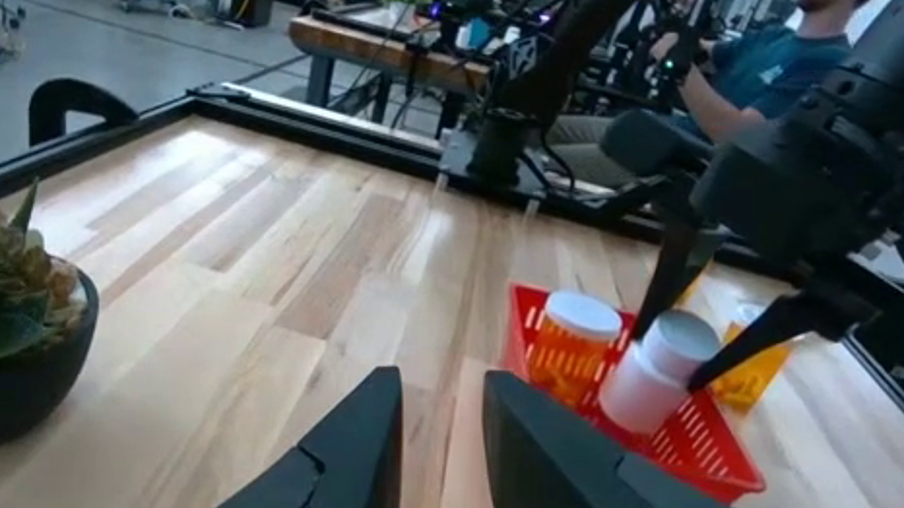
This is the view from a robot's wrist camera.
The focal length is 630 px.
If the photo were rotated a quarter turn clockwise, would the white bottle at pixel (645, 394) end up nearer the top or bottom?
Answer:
bottom
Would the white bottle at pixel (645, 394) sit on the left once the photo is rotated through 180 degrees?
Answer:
yes
